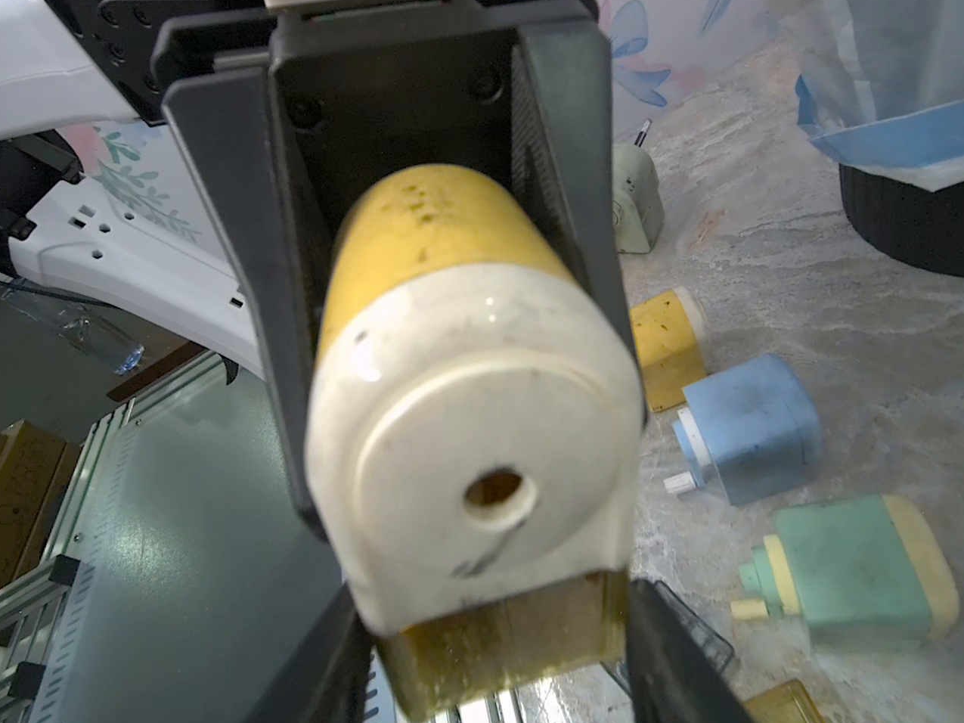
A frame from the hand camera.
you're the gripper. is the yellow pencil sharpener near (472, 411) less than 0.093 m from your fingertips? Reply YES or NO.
YES
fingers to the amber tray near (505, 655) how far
0.7 cm
